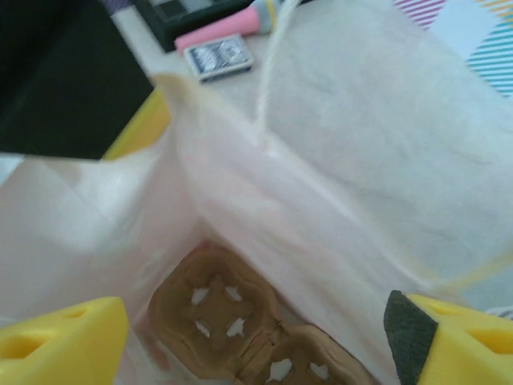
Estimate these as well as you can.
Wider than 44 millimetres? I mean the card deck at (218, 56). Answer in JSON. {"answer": true}
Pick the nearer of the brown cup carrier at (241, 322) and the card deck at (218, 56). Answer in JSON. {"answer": "brown cup carrier"}
